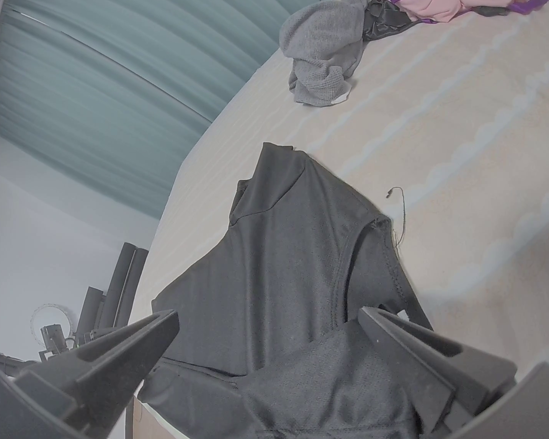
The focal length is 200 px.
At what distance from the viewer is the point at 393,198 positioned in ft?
0.53

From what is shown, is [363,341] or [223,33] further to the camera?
[223,33]

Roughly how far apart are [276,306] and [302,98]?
31.8 cm

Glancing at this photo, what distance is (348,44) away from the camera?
0.876ft

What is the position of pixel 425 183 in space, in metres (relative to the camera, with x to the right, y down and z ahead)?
(0.126, -0.029, 0.142)

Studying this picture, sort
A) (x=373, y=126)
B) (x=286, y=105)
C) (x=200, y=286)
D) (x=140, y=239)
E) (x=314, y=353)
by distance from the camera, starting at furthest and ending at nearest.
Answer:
(x=140, y=239)
(x=286, y=105)
(x=200, y=286)
(x=373, y=126)
(x=314, y=353)

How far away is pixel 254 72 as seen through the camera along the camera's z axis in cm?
121.8

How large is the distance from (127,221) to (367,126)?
8.721 feet

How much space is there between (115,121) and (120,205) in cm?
114.2

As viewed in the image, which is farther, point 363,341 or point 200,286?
point 200,286

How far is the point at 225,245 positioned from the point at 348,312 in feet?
0.75

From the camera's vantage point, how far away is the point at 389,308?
0.12 meters

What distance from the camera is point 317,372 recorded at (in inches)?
5.39

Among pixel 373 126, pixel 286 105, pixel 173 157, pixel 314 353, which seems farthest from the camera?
pixel 173 157

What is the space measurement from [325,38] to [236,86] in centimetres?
129.6

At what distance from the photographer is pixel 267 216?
0.903 feet

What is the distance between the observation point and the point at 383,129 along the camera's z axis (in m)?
0.19

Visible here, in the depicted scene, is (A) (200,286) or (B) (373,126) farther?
(A) (200,286)

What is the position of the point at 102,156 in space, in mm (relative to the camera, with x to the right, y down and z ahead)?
(-1731, -634, 1532)

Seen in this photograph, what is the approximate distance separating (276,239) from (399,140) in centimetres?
17.7

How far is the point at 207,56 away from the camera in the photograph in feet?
3.55

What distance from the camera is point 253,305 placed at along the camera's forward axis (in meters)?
0.22

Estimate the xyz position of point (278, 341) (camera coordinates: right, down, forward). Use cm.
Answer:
(0.5, 12.1, 17.9)
